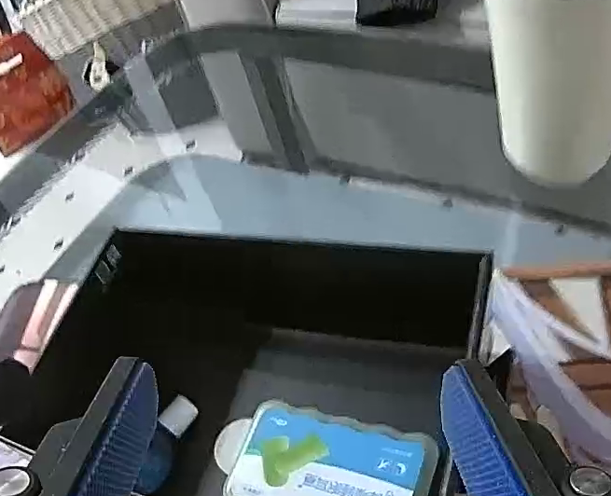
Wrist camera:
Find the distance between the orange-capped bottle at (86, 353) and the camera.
can't see any orange-capped bottle
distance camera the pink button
no pink button in this image
Point to the white tumbler.
(562, 69)
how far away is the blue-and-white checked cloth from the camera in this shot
not in this picture
Tell me the distance between the camera and the black open box at (292, 274).
24.6 centimeters
Locate a green-and-blue case with one point.
(329, 475)
